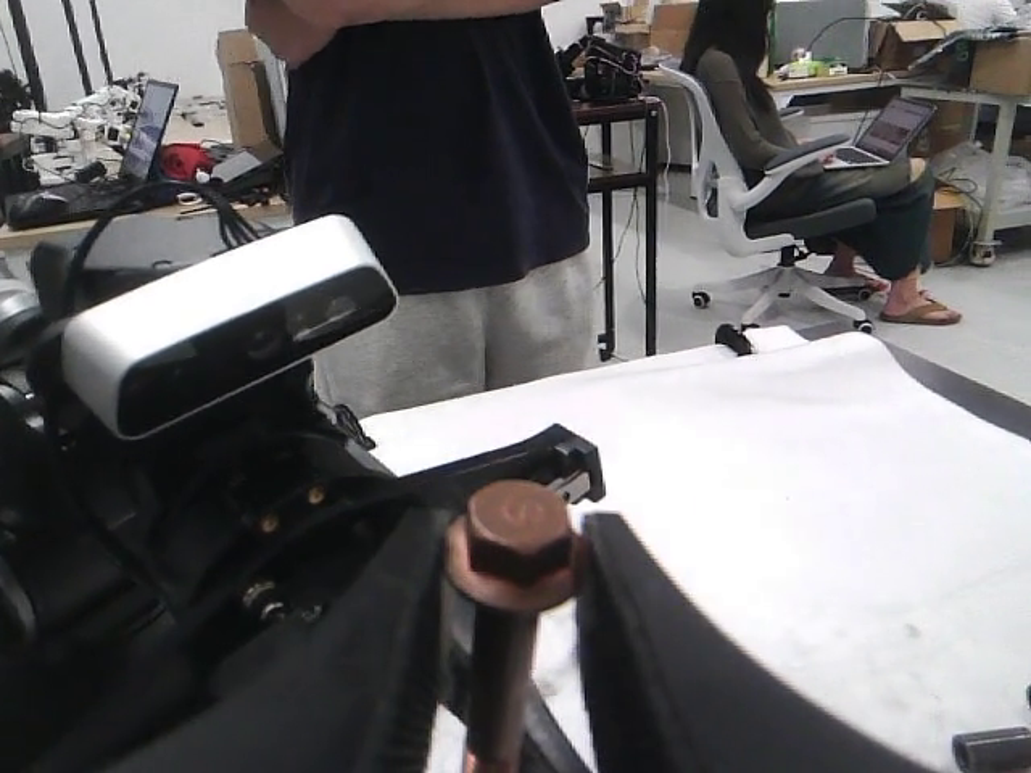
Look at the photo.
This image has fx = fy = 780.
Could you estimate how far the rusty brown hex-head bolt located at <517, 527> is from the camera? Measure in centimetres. 10.6 centimetres
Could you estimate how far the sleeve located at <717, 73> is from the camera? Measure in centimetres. 251.4 centimetres
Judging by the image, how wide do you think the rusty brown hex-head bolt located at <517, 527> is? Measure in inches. 0.6 inches
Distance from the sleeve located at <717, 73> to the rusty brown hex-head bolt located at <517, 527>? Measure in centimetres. 265.2 centimetres
